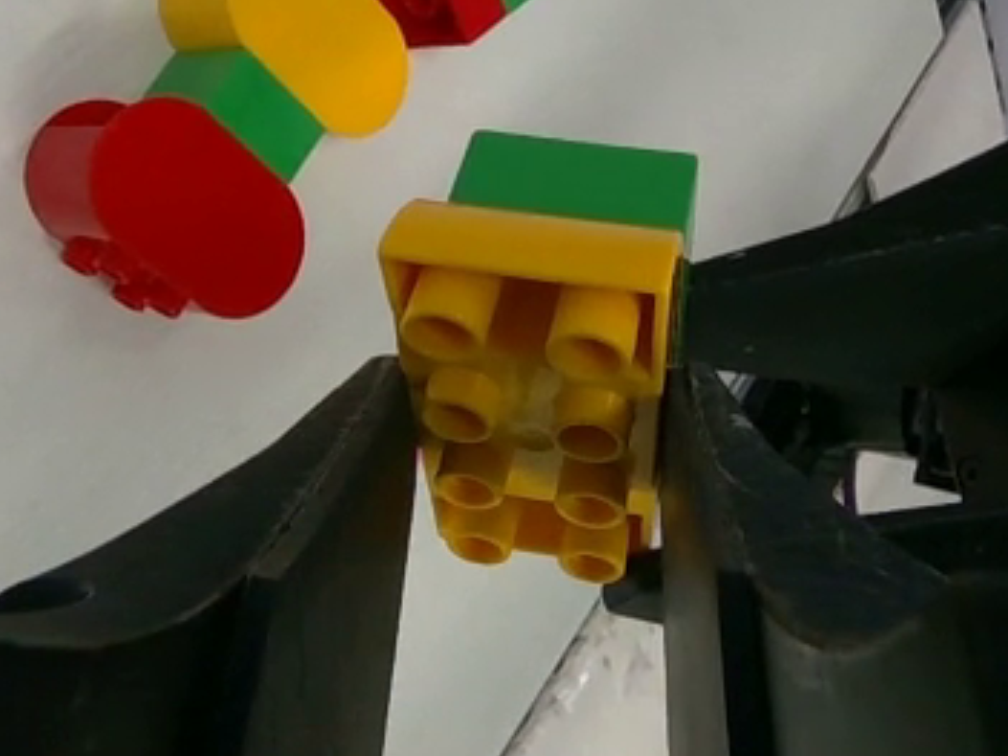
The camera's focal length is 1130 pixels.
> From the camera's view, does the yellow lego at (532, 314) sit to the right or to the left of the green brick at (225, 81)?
right
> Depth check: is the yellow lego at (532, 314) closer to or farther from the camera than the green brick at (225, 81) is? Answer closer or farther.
closer
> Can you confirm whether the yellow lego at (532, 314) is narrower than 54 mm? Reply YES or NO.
YES
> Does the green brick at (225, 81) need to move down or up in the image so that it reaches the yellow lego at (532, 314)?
down
